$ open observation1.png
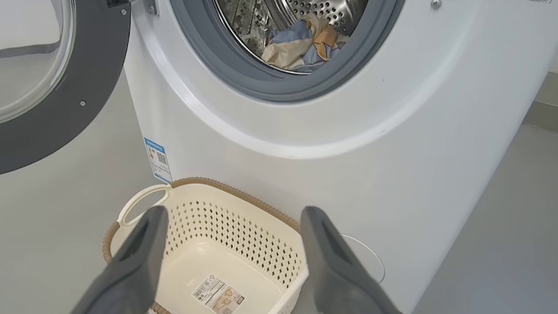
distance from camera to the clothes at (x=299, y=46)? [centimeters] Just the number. 53.6
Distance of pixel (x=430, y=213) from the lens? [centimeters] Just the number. 39.1
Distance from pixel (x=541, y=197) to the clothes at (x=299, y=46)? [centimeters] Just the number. 58.5
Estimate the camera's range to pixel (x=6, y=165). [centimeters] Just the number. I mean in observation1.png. 40.4
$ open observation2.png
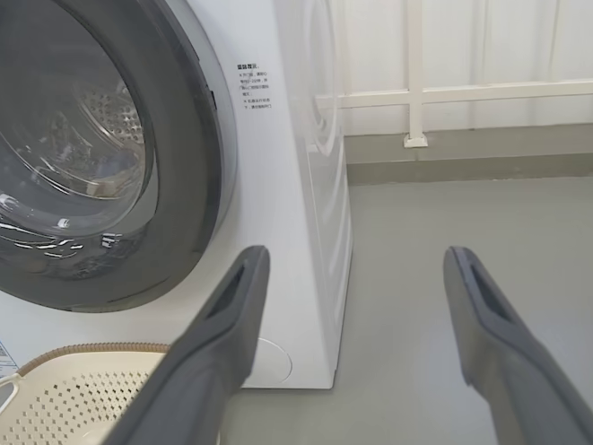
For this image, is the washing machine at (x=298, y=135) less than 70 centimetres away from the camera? Yes
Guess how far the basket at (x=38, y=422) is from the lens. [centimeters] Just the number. 62.4
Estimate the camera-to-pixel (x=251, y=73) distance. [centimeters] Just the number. 41.8
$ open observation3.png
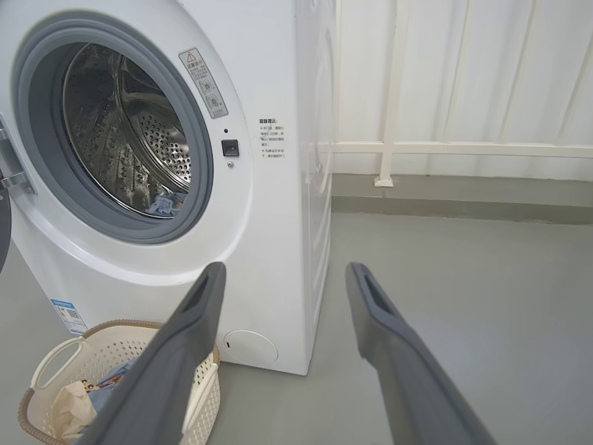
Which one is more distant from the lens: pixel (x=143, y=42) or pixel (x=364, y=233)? pixel (x=364, y=233)
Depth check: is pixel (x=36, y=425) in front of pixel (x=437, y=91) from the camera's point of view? Yes
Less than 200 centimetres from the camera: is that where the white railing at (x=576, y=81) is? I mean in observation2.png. Yes
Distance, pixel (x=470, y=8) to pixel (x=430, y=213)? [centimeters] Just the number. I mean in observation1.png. 20.6
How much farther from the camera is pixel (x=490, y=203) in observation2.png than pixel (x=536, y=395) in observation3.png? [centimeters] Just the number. 52.3
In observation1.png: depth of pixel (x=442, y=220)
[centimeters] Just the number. 38.9
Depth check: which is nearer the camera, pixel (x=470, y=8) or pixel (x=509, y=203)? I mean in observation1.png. pixel (x=470, y=8)
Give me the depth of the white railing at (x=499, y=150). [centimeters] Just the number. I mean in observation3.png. 104.6
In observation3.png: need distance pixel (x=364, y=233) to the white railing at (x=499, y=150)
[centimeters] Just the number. 53.0
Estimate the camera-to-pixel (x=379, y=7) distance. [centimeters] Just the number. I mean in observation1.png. 32.4
